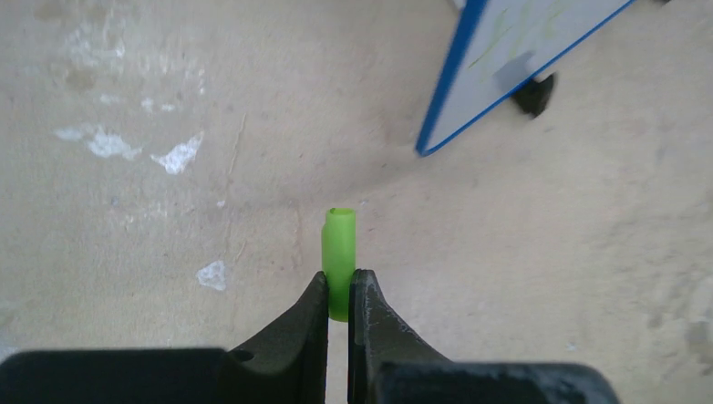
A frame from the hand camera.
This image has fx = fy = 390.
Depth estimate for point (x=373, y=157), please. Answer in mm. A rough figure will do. 246 millimetres
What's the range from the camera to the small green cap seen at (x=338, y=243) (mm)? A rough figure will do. 139 millimetres
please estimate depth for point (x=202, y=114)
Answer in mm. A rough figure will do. 226 millimetres
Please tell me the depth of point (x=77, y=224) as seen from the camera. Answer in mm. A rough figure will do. 212 millimetres
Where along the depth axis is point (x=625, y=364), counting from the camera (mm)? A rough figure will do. 287 millimetres
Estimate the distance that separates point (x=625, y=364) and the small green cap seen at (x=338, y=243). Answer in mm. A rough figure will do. 281 millimetres
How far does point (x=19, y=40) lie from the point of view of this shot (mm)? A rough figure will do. 207 millimetres
